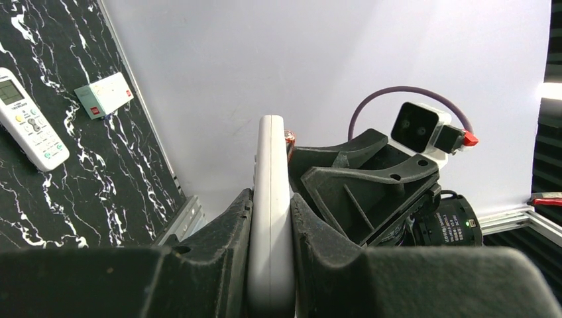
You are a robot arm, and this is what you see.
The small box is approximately 0.056 m in width.
